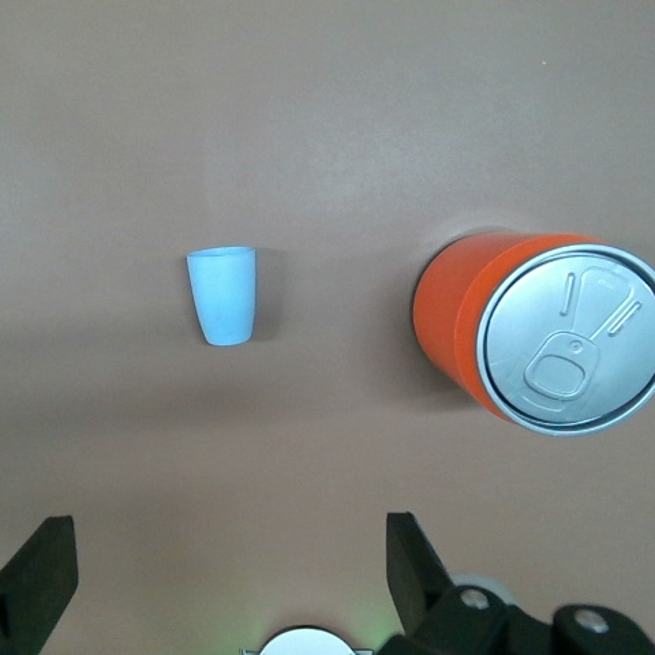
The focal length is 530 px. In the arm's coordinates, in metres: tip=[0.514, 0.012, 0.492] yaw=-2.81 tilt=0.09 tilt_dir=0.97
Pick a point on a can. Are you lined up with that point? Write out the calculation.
Can: at (553, 326)
Spot straight below the gripper: (284, 309)
Error right in the image ≈ 0.228 m
Error up in the image ≈ 0.012 m (measured parallel to the ground, though from here the point appears below the landing spot)
Image right, in the arm's axes = (cos(yaw), sin(yaw)) = (cos(-2.81), sin(-2.81)) = (-0.946, -0.326)
Image up, in the arm's axes = (-sin(yaw), cos(yaw)) = (0.326, -0.946)
Move = error right × image right + error up × image up = 0.228 × (-0.946, -0.326) + 0.012 × (0.326, -0.946) = (-0.212, -0.086) m
New position = tip + move = (0.514, 0.012) + (-0.212, -0.086) = (0.302, -0.074) m
Length of the move = √((-0.212)² + (-0.086)²) = 0.229 m
Lined up (within 0.02 m)? 0.229 ≥ 0.02, so no
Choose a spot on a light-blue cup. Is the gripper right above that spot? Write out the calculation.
Light-blue cup: at (223, 273)
Spot straight below the gripper: (284, 309)
Error right in the image ≈ -0.063 m
Error up in the image ≈ 0.049 m
Image right, in the arm's axes = (cos(yaw), sin(yaw)) = (cos(-2.81), sin(-2.81)) = (-0.946, -0.326)
Image up, in the arm's axes = (-sin(yaw), cos(yaw)) = (0.326, -0.946)
Move = error right × image right + error up × image up = -0.063 × (-0.946, -0.326) + 0.049 × (0.326, -0.946) = (0.076, -0.026) m
New position = tip + move = (0.514, 0.012) + (0.076, -0.026) = (0.590, -0.014) m
Length of the move = √(0.076² + (-0.026)²) = 0.080 m
Lined up (within 0.02 m)? 0.080 ≥ 0.02, so no
